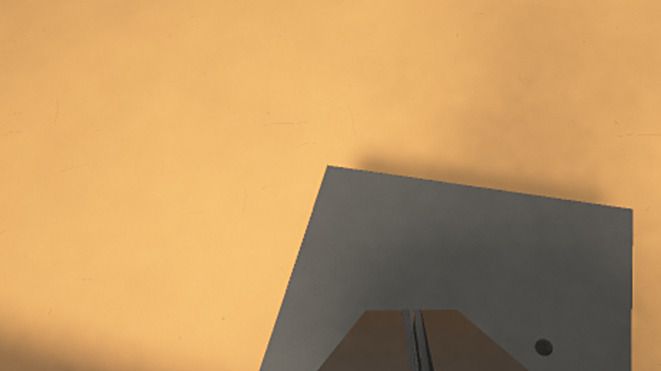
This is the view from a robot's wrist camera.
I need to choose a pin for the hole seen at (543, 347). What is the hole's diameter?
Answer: 0.2 inches
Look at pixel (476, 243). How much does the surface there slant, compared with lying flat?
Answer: 0 deg
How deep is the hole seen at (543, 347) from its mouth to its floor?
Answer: 0.3 inches
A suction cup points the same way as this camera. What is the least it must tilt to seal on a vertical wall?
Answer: 57 deg
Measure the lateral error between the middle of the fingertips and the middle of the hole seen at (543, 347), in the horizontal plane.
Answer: 1.6 inches
